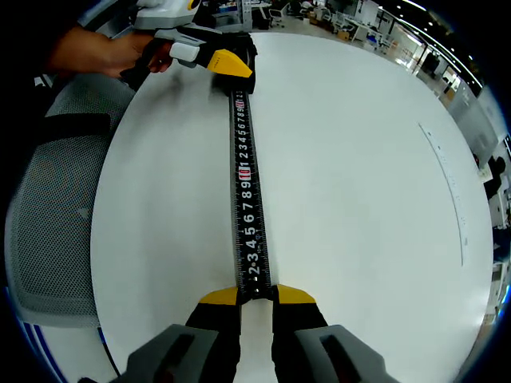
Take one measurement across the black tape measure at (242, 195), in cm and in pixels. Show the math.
Physical size ≈ 2.2 cm
Endpoints: (231, 197), (260, 194)
Size in pixels = √((260 − 231)² + (197 − 194)²) = 29 px
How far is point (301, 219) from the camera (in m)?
0.150
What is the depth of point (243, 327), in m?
0.122
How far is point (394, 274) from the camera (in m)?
0.128
